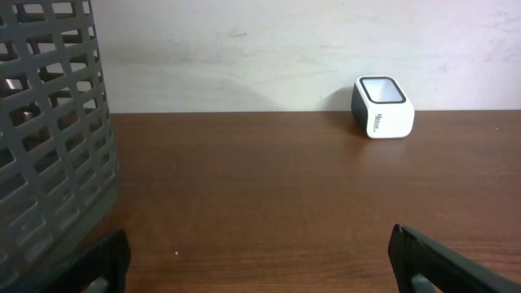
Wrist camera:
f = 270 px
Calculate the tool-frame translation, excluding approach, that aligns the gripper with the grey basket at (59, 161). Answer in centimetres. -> left 18.3 centimetres; down 4.4 centimetres
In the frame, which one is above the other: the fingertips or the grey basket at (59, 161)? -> the grey basket at (59, 161)
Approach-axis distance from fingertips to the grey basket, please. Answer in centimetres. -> 13.6 centimetres
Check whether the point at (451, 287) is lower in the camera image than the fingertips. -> yes
